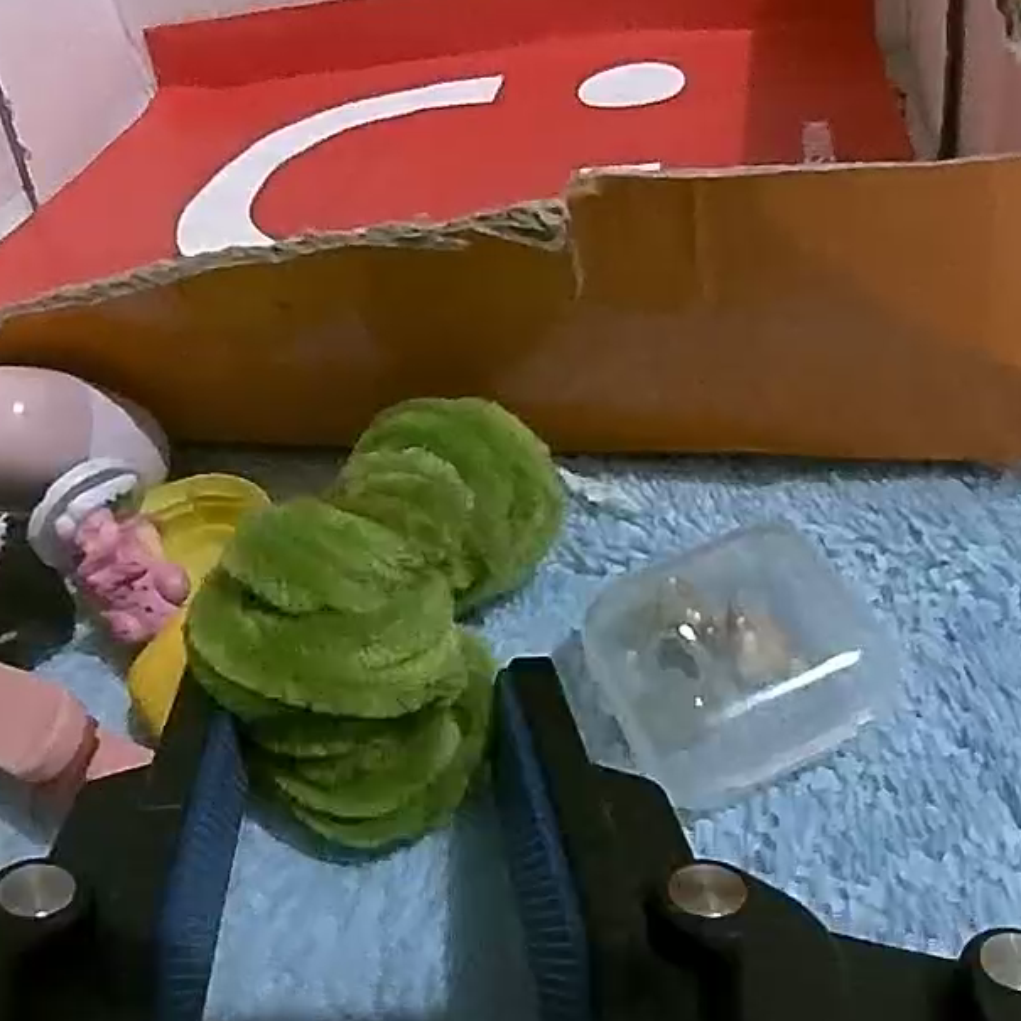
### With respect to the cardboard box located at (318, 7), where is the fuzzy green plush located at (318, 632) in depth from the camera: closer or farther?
Closer.

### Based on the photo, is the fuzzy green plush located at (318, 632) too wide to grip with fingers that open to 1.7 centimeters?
Yes.

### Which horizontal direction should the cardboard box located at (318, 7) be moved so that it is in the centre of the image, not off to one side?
Right.

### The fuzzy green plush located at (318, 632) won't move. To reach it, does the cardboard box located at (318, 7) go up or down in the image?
Down.

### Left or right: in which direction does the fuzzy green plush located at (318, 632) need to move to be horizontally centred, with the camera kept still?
Right.

